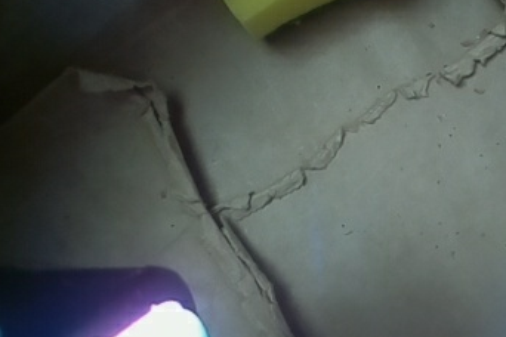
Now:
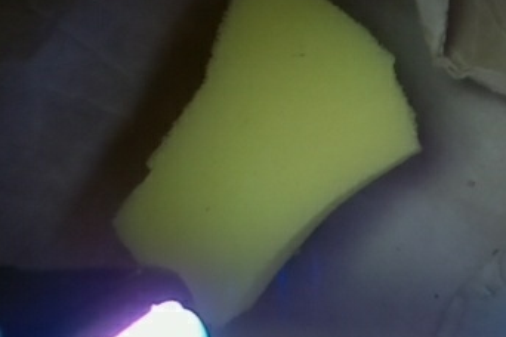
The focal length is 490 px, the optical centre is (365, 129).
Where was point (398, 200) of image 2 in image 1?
[378, 18]
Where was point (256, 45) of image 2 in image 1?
out of view
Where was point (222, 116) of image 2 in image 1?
out of view
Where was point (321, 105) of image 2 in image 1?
out of view
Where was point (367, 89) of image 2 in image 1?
out of view
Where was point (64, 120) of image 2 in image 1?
out of view
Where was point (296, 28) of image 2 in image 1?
out of view
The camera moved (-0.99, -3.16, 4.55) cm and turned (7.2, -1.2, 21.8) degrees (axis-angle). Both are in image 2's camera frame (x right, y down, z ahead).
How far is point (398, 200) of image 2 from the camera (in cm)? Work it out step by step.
Match in image 1: (378, 18)
Lens distortion: small
With the camera's turn undone = (378, 18) rotated by (-7.2, 1.2, -21.8) degrees = (358, 81)
Shift in y = 81 - 200 = -119 px
Pixels from centre = 81 - 129 = -48 px
Depth = (focal length * move down - pixels from centre * move ahead) / shift = (490 * (-3.16) - (-48) * 4.55) / (-119) = (-1548.4 - (-218.4)) / (-119) = -1330 / (-119) = 11.2 cm
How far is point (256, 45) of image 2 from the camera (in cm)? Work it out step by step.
Match in image 1: out of view, so can't triangulate
Estimated depth ≈ 8.7 cm
